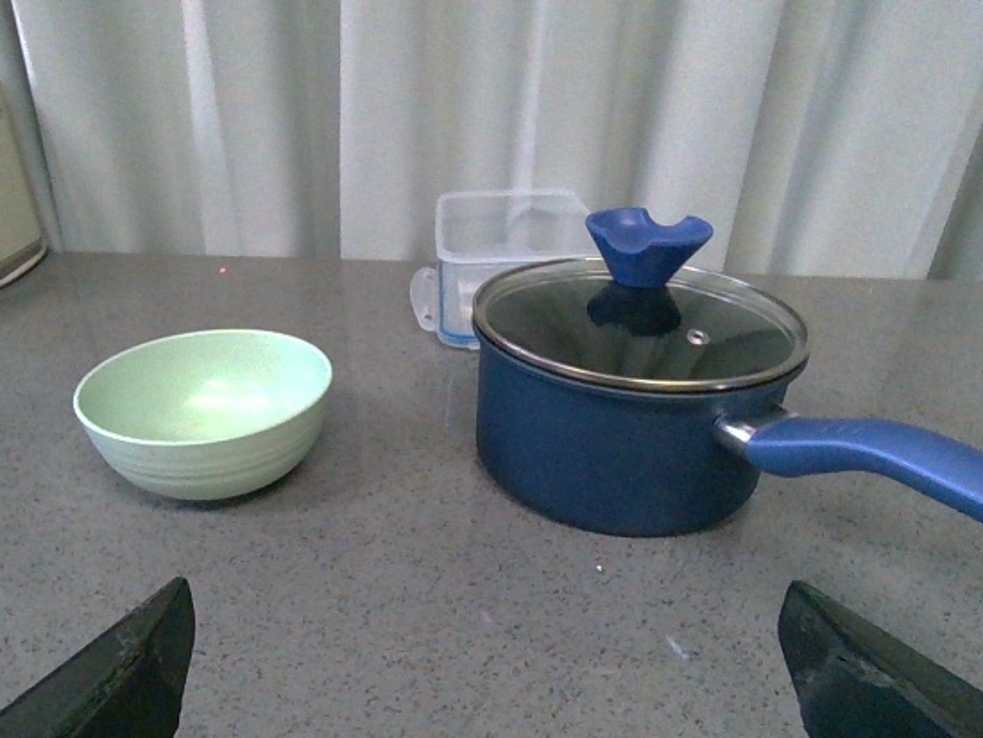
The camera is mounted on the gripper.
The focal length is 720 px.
(1) If the camera rolled a half turn around its lens axis, which side of the image would the green bowl located at x=201, y=416 be on, right or left?
Options: left | right
Solution: right
(2) Which way does the green bowl located at x=201, y=416 travel if it's shoved inward, toward the photo's middle, right or left?
Options: right | left
Solution: right
